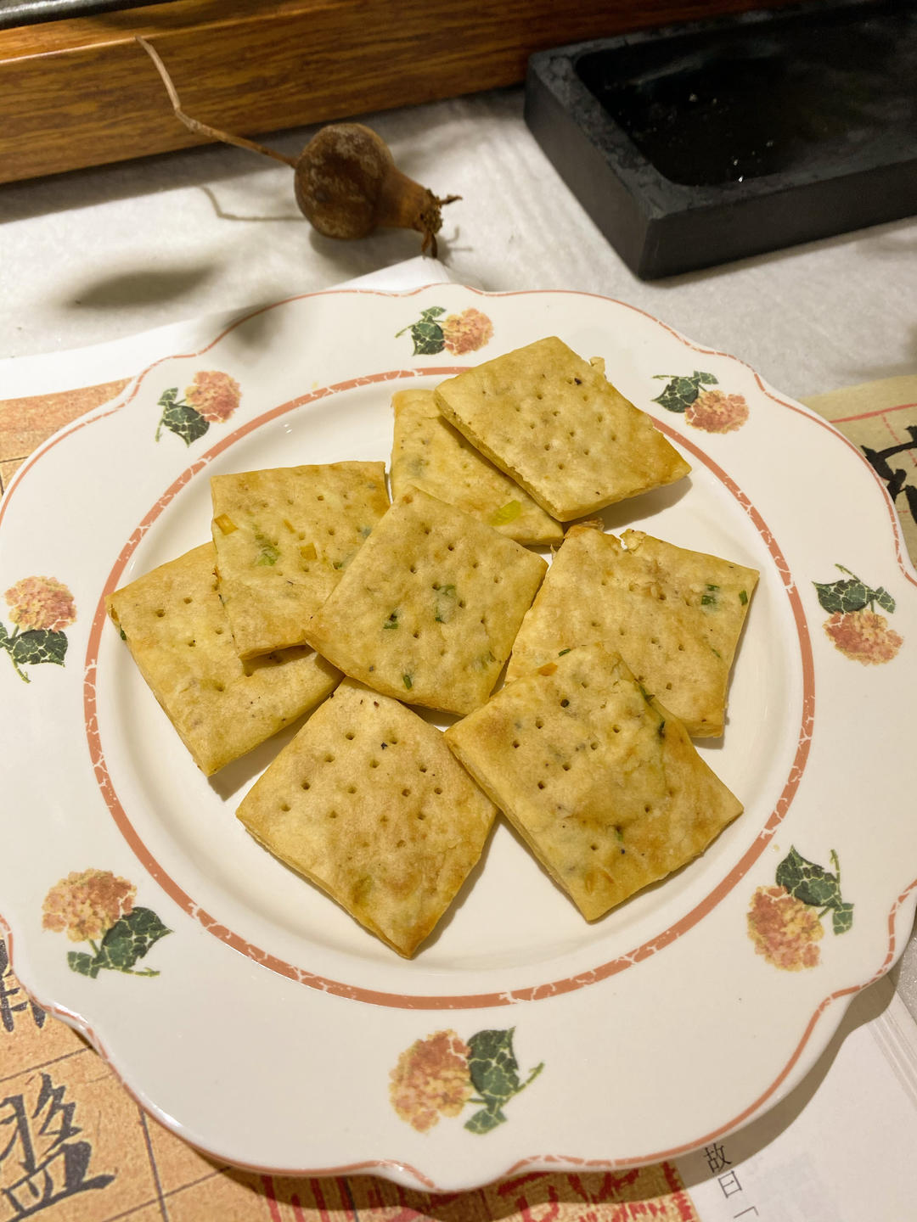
Question: Can you tell me which is farther away, the dried root vegetable or the square cracker @ x=594, y=777? Reply in plain English.
Answer: Looks like the dried root vegetable.

Question: Find the true width of the square cracker @ x=594, y=777. Roughly is fine. Reply in plain English.
Answer: 0.06 m or so.

Question: How long is the dried root vegetable please? Roughly is fine. Reply in plain English.
Answer: About 0.11 m.

Question: Tell me the width of the dried root vegetable in the real world. Roughly is fine. Reply in plain English.
Answer: It's about 0.04 m across.

